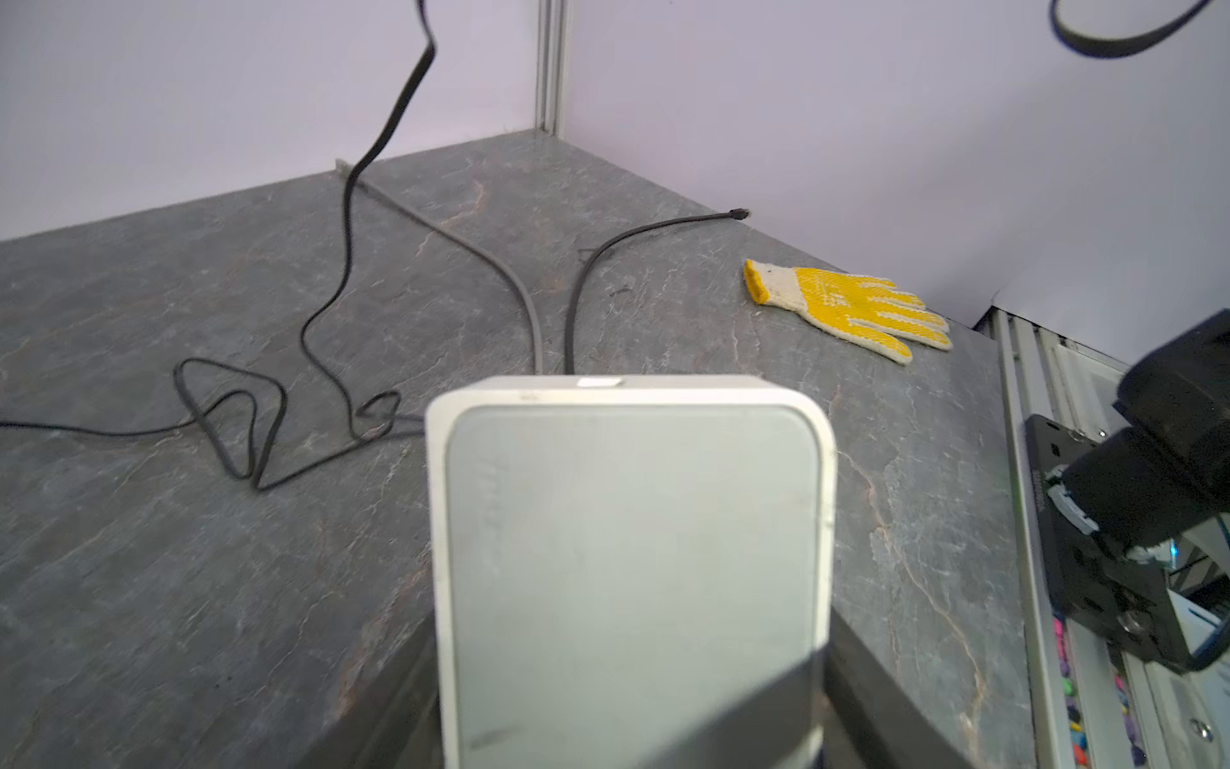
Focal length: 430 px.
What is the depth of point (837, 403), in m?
0.366
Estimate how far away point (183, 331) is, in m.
0.291
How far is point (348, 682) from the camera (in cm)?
18.0
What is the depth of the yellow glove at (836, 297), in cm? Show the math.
True size ~ 22.8 cm
Edge pixels: (748, 260), (951, 345)
Apparent size = sqrt((951 - 748)**2 + (345 - 260)**2) = 220 px
Distance from the camera = focal length * true size / apparent size = 430 * 22.8 / 220 = 44.6 cm
